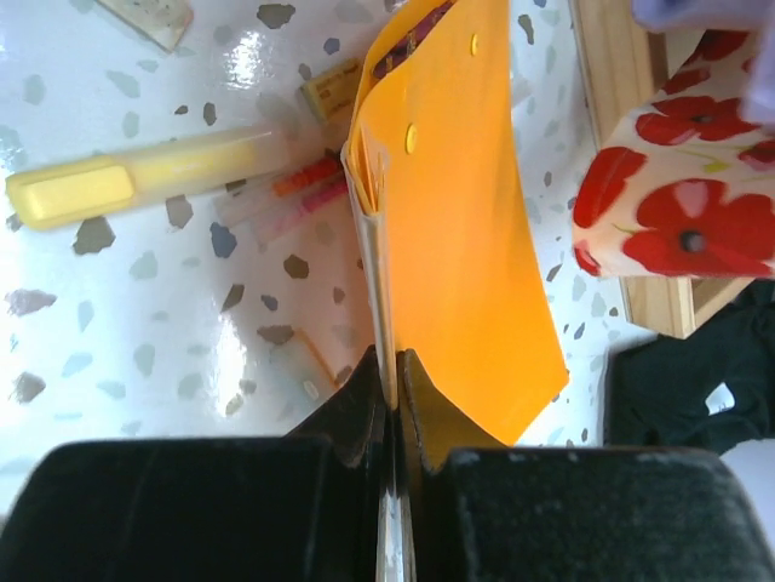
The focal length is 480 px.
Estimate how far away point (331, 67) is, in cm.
25.0
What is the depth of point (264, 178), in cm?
24.7
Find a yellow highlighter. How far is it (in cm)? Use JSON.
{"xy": [52, 197], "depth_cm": 19.2}
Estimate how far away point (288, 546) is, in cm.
3.1
